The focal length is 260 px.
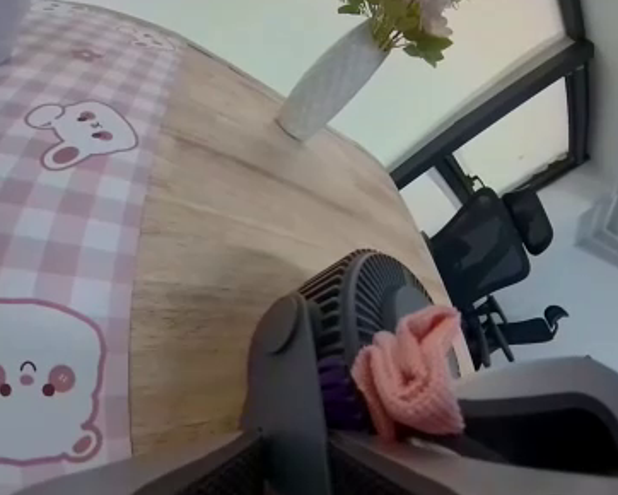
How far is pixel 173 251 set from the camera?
0.158 metres

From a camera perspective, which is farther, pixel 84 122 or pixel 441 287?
pixel 441 287

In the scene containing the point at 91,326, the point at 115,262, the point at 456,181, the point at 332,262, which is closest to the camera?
the point at 91,326

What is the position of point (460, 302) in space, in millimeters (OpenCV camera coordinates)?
(792, 261, 1233)

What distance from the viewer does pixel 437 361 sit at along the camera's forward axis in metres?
0.066

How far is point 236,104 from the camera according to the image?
1.126 feet

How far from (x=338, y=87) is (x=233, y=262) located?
0.297m

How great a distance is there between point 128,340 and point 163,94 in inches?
10.48

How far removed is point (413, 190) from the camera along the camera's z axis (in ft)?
4.528

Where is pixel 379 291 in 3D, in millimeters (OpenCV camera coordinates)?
(39, 23, 138)

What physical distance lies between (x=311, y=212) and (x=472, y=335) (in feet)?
4.383

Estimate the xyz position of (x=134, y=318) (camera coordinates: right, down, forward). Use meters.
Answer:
(-0.094, 0.035, 0.117)

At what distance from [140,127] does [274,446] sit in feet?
0.855

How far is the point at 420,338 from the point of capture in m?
0.079

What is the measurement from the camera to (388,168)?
4.198 ft

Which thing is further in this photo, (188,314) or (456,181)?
(456,181)

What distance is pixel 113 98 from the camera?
19.6cm

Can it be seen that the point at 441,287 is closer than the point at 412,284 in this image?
No

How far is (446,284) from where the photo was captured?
122.1cm

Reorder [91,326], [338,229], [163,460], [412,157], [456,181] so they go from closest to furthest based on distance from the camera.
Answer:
[163,460], [91,326], [338,229], [412,157], [456,181]

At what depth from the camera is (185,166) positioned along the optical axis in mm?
210

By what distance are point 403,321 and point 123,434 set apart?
13.3 centimetres

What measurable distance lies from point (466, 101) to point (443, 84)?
0.164 meters
